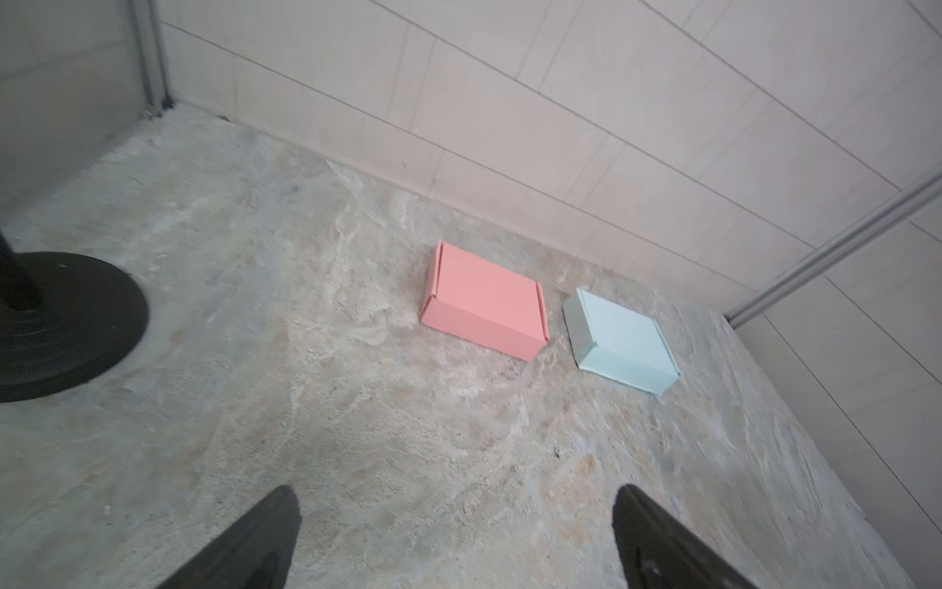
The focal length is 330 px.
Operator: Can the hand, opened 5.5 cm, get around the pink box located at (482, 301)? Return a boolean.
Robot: False
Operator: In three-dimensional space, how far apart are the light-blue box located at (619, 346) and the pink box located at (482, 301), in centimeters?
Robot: Straight line: 21.0 cm.
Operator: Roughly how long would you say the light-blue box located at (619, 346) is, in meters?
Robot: Roughly 0.172 m at its longest.
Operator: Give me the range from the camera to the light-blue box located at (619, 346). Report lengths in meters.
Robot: About 0.448 m from the camera.
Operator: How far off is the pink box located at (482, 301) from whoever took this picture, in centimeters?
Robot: The camera is 38.8 cm from the pink box located at (482, 301).
